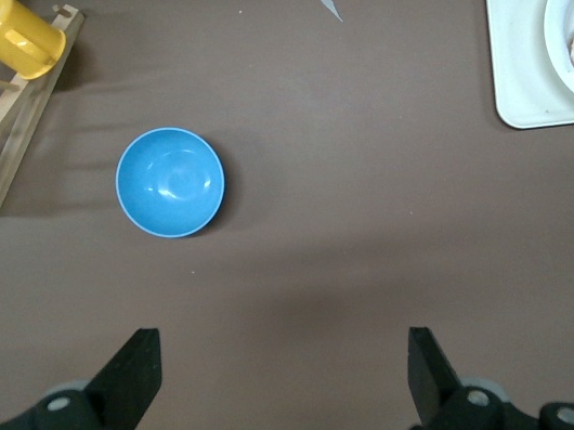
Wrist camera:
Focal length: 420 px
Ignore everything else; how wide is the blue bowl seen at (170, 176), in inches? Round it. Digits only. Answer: 5
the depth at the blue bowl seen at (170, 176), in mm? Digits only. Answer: 549
